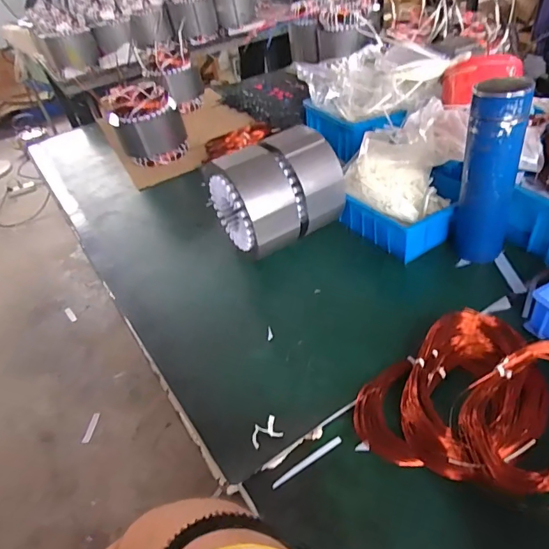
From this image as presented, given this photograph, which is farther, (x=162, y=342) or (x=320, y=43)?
(x=320, y=43)

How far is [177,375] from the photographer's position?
507 millimetres

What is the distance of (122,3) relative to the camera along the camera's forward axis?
1581 mm

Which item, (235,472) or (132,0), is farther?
(132,0)

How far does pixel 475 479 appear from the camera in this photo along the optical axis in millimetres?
364

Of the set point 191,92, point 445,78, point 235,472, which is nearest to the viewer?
point 235,472

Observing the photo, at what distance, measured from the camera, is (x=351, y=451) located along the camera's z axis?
400 millimetres

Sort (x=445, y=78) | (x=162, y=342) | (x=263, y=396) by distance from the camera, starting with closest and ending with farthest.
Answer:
(x=263, y=396) < (x=162, y=342) < (x=445, y=78)

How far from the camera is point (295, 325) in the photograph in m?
0.539

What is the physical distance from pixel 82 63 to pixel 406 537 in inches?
66.10

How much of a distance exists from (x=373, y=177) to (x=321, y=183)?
2.97 inches

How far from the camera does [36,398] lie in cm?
158.3

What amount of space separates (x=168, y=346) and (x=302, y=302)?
18.2 cm

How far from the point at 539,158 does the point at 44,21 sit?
1.584m

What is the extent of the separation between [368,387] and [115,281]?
0.433m

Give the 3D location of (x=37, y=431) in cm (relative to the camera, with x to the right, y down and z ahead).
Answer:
(-84.1, 56.4, 154.6)

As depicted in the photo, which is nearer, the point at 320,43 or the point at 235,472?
the point at 235,472

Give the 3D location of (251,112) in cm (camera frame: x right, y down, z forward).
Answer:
(-5.4, -41.3, 114.6)

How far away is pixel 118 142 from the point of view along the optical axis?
107.6 centimetres

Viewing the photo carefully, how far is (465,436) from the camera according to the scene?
36.1 centimetres

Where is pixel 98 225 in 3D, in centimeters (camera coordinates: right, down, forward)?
(-33.6, -9.1, 86.3)

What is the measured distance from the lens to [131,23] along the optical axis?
1564 millimetres

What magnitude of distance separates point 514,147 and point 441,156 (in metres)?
0.142
